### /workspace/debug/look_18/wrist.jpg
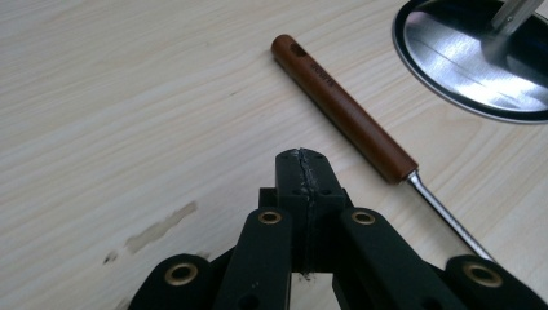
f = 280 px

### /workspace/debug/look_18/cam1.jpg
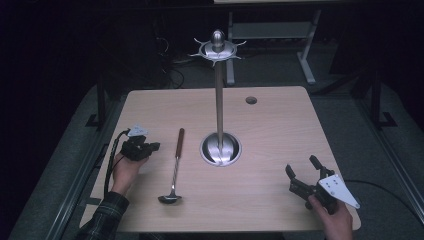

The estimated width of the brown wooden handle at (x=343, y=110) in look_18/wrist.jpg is 0.019 m.
